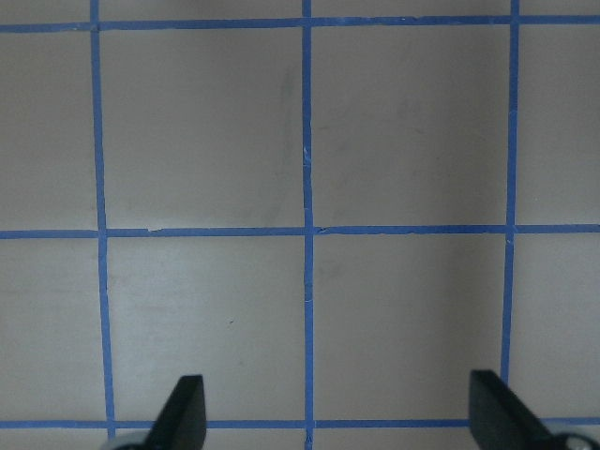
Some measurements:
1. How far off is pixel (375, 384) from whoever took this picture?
53.6 cm
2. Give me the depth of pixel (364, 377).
53.5 cm
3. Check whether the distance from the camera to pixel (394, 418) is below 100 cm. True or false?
True
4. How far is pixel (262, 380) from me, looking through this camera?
53.7 cm
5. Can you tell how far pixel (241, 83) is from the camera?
50.7 cm
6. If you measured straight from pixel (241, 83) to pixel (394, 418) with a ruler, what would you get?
44.5 cm
